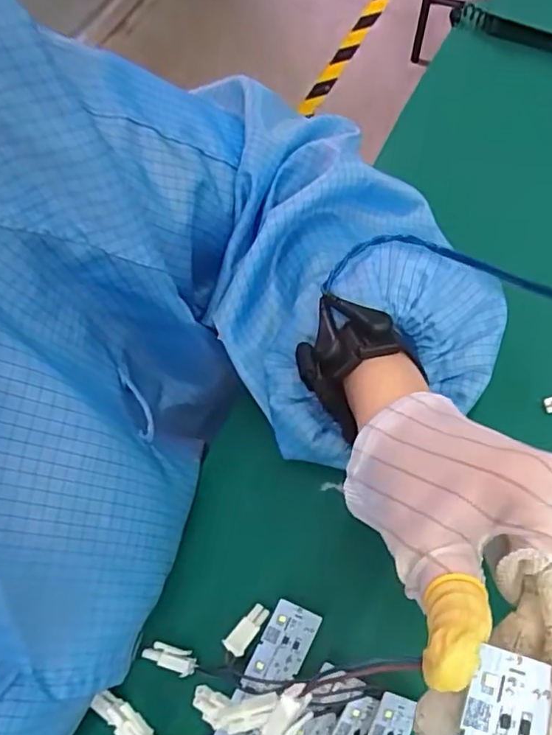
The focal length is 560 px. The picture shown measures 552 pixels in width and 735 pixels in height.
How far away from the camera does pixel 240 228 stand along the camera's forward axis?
12.94 inches

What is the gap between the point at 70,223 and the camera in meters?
0.251

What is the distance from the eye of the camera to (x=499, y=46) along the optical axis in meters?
0.452

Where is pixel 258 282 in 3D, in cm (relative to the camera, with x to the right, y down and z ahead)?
(-0.3, -4.3, 31.5)

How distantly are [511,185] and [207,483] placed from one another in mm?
420

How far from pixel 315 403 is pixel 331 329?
0.138 ft

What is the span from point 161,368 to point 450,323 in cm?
17.0

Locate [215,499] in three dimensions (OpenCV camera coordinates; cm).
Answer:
(-3.0, 7.9, 33.5)

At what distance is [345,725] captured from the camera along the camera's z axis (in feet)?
0.801

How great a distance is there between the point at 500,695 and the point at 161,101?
11.69 inches

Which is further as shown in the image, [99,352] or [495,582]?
[99,352]

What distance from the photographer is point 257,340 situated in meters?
0.327

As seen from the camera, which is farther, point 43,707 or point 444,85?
point 444,85

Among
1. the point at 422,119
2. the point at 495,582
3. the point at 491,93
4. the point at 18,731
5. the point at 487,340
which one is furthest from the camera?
the point at 422,119

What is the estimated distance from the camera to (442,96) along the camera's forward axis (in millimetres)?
508

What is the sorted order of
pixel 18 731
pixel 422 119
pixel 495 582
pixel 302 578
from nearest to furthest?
pixel 495 582 → pixel 18 731 → pixel 302 578 → pixel 422 119

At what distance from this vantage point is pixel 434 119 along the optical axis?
0.530 metres

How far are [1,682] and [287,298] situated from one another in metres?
0.216

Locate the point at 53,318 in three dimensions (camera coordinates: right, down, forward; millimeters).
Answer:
(-86, -18, 264)

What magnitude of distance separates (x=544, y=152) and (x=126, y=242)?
410mm

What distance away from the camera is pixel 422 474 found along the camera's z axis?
0.186 m

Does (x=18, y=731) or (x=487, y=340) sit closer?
(x=18, y=731)

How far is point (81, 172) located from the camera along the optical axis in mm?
245
